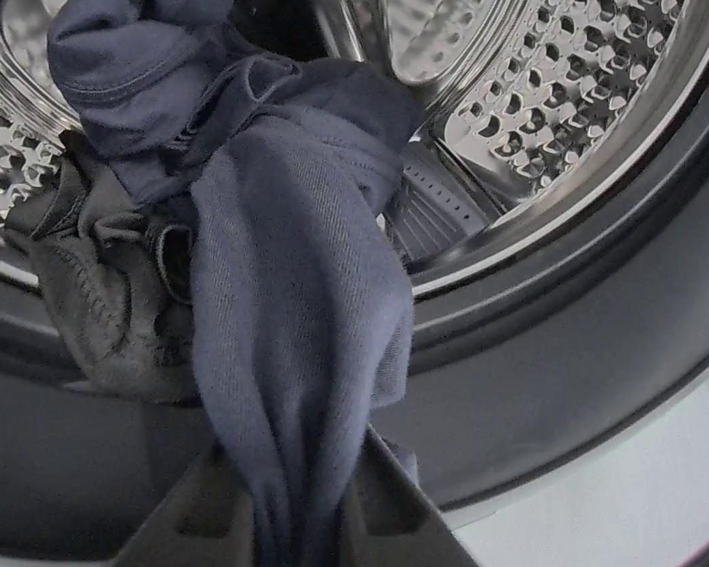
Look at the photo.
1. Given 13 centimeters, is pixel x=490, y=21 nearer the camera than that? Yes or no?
No
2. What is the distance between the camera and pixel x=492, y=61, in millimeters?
I'd say 261 millimeters.
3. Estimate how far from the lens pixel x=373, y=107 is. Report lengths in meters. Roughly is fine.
Close to 0.11 meters.
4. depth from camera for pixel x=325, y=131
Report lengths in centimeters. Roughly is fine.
Looks like 10 centimeters.
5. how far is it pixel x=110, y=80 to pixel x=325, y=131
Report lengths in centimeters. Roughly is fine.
Looks like 6 centimeters.
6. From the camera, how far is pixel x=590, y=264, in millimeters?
It's about 124 millimeters away.
